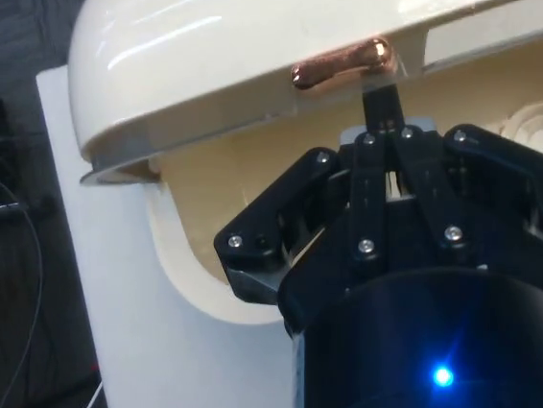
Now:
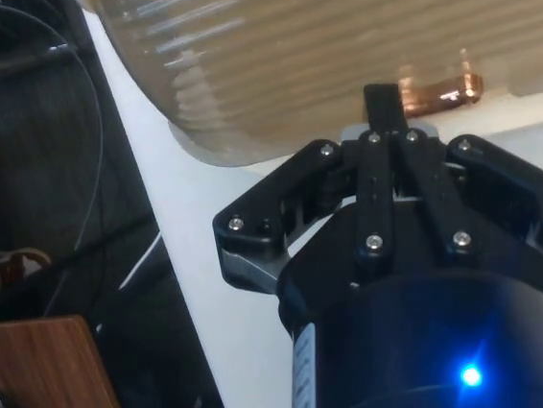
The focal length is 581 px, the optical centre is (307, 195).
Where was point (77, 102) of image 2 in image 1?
[18, 261]
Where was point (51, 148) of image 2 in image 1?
out of view
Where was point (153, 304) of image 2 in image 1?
out of view
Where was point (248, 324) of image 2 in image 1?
out of view
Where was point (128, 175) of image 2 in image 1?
[62, 338]
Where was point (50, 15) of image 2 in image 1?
[5, 175]
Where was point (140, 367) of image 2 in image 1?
out of view
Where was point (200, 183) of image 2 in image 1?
[155, 336]
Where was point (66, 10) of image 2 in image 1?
[21, 169]
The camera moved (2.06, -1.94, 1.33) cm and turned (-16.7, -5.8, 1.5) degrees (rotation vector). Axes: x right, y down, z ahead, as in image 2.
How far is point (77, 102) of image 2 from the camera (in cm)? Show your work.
Same point in image 1: (18, 261)
Lens distortion: small
Without the rotation = (18, 261) rotated by (16.7, 5.8, -1.5) degrees = (86, 98)
Disparity in x = 86 − 77 = 9 px, too small to triangulate
Estimated depth ≈ 158.5 cm
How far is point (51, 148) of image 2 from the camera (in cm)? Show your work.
Same point in image 1: out of view, so can't triangulate
Estimated depth ≈ 166.7 cm
